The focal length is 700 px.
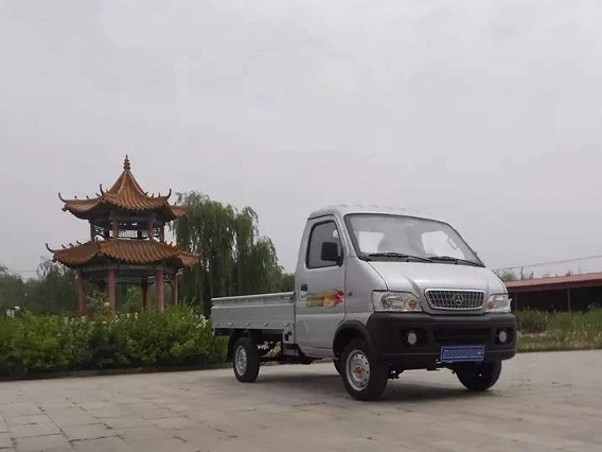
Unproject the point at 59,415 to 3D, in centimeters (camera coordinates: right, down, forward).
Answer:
(-266, 209, 771)

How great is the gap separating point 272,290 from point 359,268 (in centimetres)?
2733

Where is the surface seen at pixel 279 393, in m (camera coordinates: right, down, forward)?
(-0.29, 2.20, 9.22)

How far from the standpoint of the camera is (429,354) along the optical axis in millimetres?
7591

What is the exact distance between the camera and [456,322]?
775cm

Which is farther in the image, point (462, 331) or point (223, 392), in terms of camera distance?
point (223, 392)

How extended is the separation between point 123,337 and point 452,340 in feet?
24.7

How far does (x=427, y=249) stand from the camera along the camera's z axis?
28.4 ft

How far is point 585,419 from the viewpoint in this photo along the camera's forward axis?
6.59 m

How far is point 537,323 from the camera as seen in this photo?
26614mm

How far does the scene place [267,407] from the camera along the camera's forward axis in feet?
25.5

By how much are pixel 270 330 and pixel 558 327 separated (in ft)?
53.3

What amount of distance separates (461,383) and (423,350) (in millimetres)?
2384

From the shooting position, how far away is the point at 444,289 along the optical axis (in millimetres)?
7726

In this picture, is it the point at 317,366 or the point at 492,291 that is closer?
the point at 492,291

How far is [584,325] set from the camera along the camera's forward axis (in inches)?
877

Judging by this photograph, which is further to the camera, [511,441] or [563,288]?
[563,288]

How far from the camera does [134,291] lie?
106 ft

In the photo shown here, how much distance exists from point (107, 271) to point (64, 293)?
23.5 meters

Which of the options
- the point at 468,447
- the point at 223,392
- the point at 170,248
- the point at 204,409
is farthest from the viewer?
the point at 170,248

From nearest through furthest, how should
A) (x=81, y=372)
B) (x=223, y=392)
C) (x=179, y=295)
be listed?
(x=223, y=392) → (x=81, y=372) → (x=179, y=295)

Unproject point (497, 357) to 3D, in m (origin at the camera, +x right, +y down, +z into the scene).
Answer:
(2.25, 1.50, 8.05)

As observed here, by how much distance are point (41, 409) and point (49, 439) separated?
227cm
